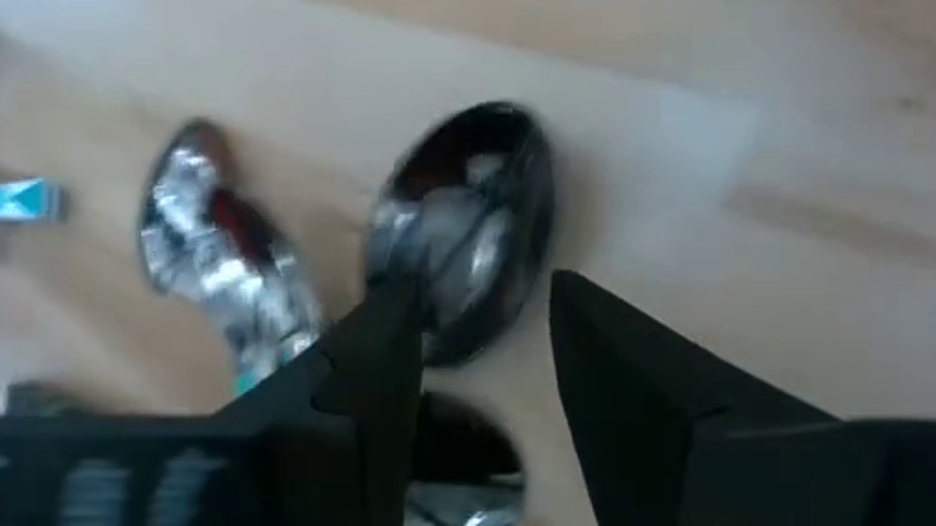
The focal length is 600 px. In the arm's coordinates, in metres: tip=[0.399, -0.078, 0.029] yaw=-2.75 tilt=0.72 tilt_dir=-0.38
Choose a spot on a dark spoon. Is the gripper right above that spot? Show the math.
Dark spoon: at (461, 231)
Where the gripper would land: (508, 296)
Offset right in the image: about -0.008 m
Offset up in the image: about 0.013 m
Image right, in the arm's axes = (cos(yaw), sin(yaw)) = (cos(-2.75), sin(-2.75)) = (-0.924, -0.382)
Image up, in the arm's axes = (-sin(yaw), cos(yaw)) = (0.382, -0.924)
Move = offset right * image right + offset up * image up = -0.008 * (-0.924, -0.382) + 0.013 * (0.382, -0.924) = (0.012, -0.009) m
Target = tip + move = (0.399, -0.078) + (0.012, -0.009) = (0.411, -0.087) m
Length of the move = sqrt(0.012^2 + (-0.009)^2) = 0.015 m
Lined up (within 0.02 m)? 0.015 < 0.02, so yes
